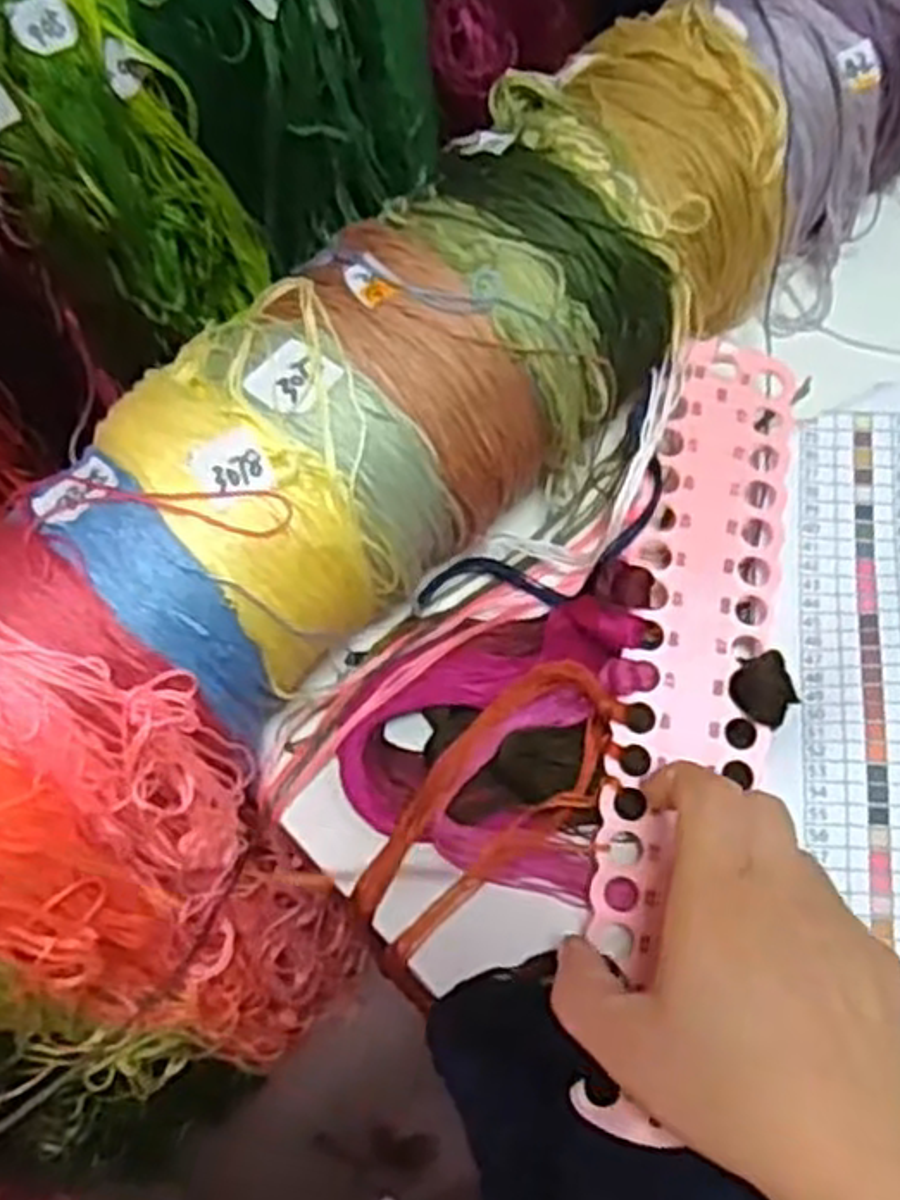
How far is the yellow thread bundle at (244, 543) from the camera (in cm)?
38.7
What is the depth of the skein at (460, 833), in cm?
41.4
